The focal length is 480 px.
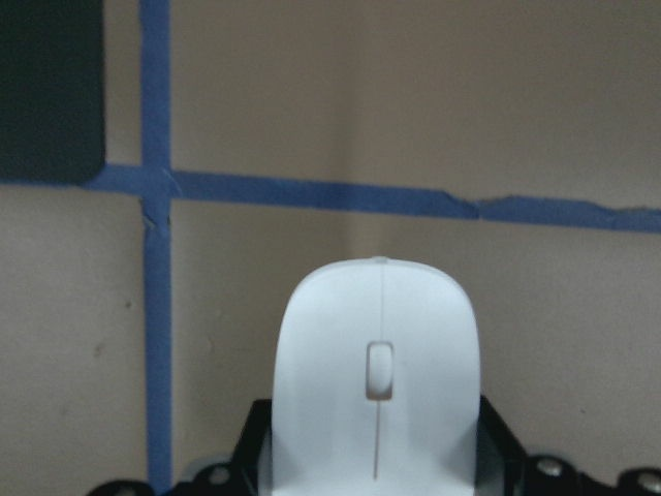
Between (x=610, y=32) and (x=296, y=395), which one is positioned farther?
(x=610, y=32)

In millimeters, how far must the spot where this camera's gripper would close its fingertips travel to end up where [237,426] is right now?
60

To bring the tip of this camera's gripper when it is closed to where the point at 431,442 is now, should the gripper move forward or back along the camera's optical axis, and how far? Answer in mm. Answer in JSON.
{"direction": "back", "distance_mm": 28}

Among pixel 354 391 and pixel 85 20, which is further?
pixel 85 20

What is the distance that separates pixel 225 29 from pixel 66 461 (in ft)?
0.579

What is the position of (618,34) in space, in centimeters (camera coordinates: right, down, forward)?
(9.7, -7.2, 16.3)

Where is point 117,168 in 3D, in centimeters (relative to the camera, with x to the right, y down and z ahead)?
(-7.6, -2.6, 16.6)

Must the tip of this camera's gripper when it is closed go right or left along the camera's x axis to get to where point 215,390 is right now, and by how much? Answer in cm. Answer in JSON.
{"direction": "left", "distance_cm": 5.8}

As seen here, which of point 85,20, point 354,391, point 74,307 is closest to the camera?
point 354,391

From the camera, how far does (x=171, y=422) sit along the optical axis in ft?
0.618

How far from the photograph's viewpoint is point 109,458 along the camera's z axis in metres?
0.191

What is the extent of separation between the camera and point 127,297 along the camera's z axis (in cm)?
17.6

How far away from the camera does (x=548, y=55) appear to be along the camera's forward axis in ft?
0.536

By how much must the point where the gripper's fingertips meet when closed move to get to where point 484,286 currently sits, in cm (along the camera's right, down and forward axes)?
(4.5, -4.4, 2.1)

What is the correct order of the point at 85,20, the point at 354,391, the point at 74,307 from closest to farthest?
the point at 354,391, the point at 85,20, the point at 74,307

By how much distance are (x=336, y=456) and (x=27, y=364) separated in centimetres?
12.8

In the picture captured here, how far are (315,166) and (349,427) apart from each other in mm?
87

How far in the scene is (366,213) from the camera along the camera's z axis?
6.82 inches

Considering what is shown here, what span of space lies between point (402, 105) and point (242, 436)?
0.383ft

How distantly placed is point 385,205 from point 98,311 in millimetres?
113

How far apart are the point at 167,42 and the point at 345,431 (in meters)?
0.134

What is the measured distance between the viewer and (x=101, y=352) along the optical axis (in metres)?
0.181

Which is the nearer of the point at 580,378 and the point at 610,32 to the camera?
the point at 610,32

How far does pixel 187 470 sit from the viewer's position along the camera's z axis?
191mm

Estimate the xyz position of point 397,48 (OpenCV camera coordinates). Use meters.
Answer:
(0.020, -0.066, 0.161)

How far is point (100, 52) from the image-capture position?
157 mm

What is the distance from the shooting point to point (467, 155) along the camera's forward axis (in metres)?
0.170
